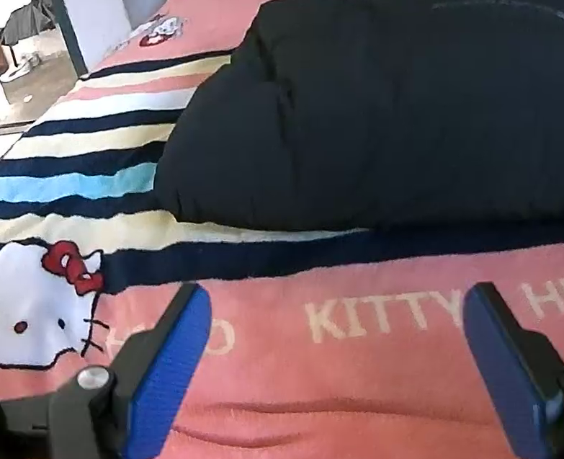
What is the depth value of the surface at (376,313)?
25.5 cm
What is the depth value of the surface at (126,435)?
7.1 cm
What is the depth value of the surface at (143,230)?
36.4 cm
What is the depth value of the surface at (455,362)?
22.5 cm
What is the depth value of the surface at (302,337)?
25.8 cm
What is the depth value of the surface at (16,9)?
224.4 cm
